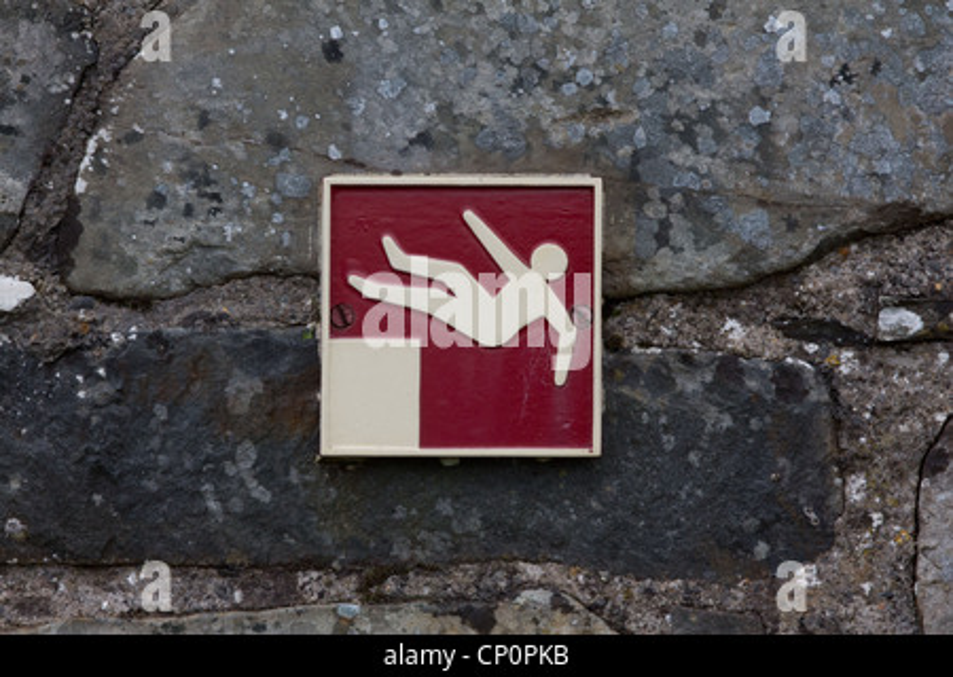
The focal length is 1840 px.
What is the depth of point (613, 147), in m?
0.74
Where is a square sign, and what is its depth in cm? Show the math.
Location: (462, 316)
Endpoints: (430, 455), (492, 176)
Size in the image = √((492 − 430)² + (455 − 176)²) = 286 px
Real size ≈ 11.3 cm
Distance = focal length × real size / size in the image = 1840 × 11.3 / 286 = 72.7 cm
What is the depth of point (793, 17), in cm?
73.9
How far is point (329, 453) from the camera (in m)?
0.72
